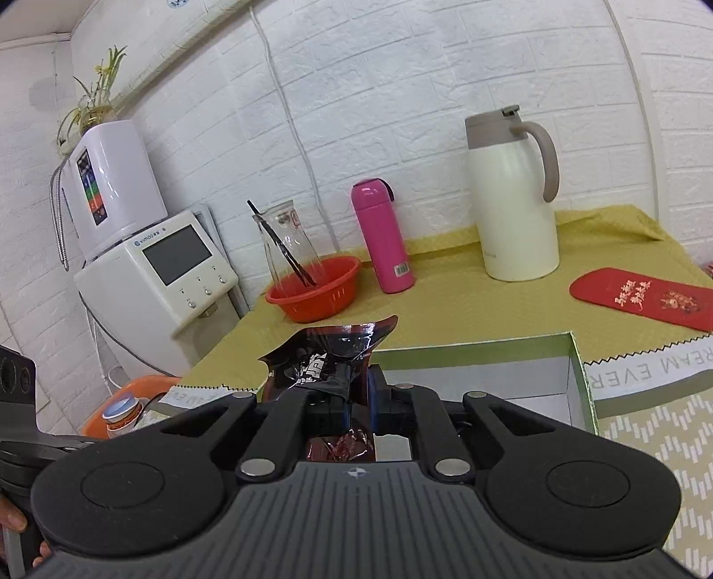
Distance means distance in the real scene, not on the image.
1. Between the spot at (x=367, y=152) and the spot at (x=597, y=270), what's the distance?
0.446 metres.
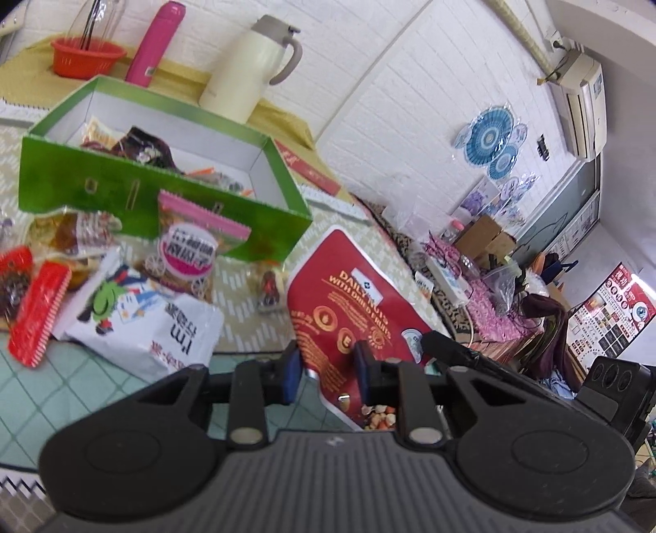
2. Between the spot at (x=224, y=249) and the spot at (x=233, y=269), what's the distance?
0.053 metres.
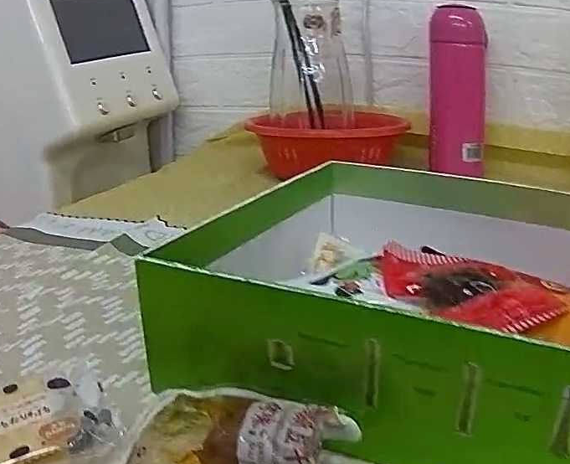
3. Between the spot at (x=321, y=207) and the spot at (x=189, y=182), what's the distance?
0.300 metres.
